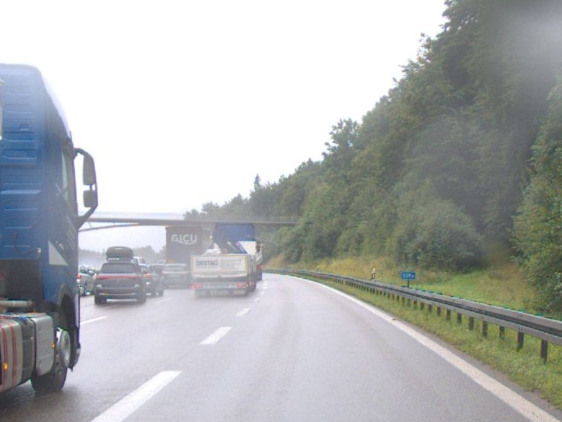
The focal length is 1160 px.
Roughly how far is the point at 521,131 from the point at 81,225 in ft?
189

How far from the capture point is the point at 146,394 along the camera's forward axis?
13641mm

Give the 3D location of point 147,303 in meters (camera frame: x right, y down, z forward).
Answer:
(-6.00, 4.02, 53.11)

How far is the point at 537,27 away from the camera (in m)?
65.2

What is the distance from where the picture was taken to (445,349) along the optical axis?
20949 mm

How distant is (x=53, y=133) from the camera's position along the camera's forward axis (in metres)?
13.8

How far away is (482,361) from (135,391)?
6.53 m

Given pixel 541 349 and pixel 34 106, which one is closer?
pixel 34 106

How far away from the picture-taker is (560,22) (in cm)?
6262

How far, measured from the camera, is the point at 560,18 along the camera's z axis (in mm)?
62567

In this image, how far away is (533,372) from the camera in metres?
15.3

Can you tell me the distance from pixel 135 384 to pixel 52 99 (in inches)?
137

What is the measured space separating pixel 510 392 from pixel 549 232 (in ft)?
73.8

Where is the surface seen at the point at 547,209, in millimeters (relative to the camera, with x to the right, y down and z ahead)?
(9256, -61, 40030)

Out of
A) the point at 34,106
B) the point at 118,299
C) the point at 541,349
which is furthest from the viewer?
the point at 118,299

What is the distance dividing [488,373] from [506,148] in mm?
57794

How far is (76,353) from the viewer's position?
48.3 feet

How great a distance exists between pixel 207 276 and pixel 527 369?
38629 millimetres

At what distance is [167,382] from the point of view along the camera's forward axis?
1514 cm

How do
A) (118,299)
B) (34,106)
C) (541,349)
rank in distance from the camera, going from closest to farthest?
(34,106), (541,349), (118,299)

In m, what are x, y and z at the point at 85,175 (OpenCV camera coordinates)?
(-2.49, -0.42, 15.09)

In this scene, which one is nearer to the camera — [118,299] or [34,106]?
[34,106]
